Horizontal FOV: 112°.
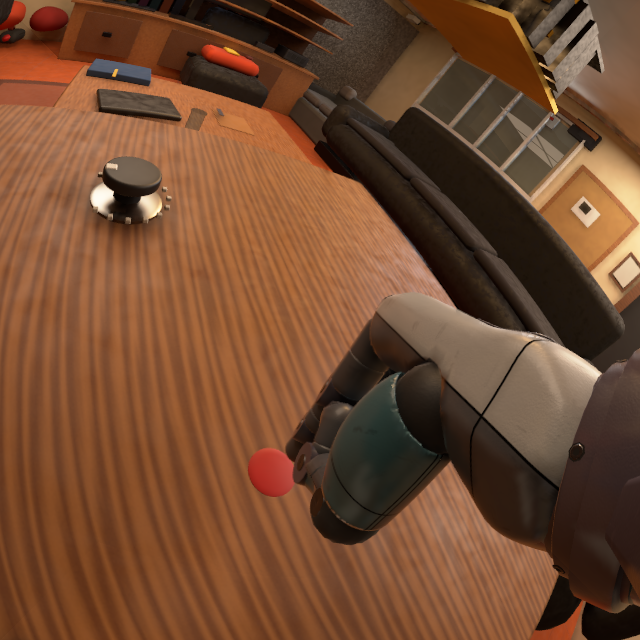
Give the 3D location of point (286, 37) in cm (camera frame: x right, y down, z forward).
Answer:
(-52.9, -445.7, 381.4)

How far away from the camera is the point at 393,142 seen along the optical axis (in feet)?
12.043

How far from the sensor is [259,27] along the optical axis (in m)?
3.099

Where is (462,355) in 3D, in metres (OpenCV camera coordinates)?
(0.041, 0.010, 0.087)

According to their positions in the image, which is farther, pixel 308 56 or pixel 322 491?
pixel 308 56

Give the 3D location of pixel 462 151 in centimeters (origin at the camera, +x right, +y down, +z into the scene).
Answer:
(154.1, -182.3, 300.0)

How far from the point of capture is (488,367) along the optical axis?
77 millimetres

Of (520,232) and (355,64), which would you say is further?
(355,64)

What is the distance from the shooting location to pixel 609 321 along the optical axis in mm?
2014

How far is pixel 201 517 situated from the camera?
0.595 ft

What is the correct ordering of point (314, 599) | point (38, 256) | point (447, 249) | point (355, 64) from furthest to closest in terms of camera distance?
point (355, 64) > point (447, 249) > point (38, 256) > point (314, 599)

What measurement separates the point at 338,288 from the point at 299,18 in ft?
16.864

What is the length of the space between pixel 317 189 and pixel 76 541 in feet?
2.175

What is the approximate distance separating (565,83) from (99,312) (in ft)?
9.004

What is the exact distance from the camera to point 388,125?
3731 mm

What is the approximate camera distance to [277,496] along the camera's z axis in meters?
0.220

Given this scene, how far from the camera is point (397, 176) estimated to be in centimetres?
280.3

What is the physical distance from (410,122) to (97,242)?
419.0 cm

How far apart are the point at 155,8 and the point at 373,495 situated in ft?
17.079

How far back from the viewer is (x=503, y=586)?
0.255 m

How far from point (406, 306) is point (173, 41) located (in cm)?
447.1

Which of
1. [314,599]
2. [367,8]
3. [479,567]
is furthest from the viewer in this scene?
[367,8]
